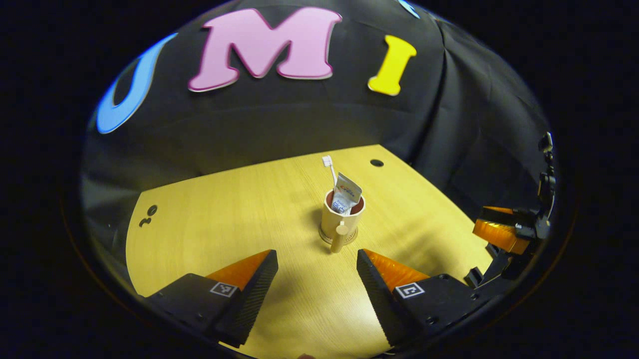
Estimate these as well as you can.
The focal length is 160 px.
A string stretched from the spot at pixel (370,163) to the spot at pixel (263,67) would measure 51.4 centimetres.
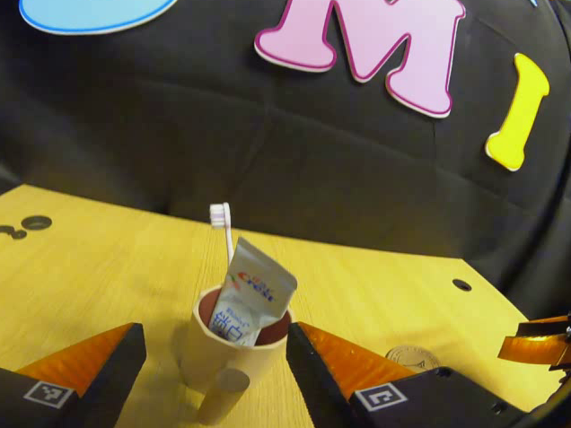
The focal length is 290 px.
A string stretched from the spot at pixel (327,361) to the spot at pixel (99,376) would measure 9.2 centimetres.
